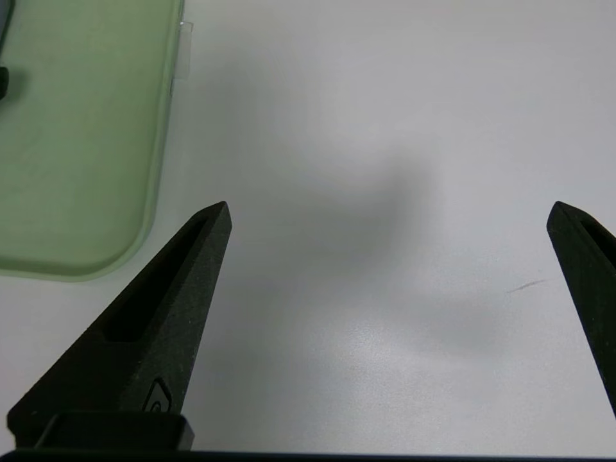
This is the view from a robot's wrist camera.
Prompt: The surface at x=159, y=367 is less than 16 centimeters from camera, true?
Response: Yes.

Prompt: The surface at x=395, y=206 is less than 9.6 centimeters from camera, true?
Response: No.

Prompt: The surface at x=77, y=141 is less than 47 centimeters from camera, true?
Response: Yes.

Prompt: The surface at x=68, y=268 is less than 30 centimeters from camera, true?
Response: Yes.

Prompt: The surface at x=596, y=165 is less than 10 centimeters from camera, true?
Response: No.

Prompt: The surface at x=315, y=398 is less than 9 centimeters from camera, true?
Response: No.

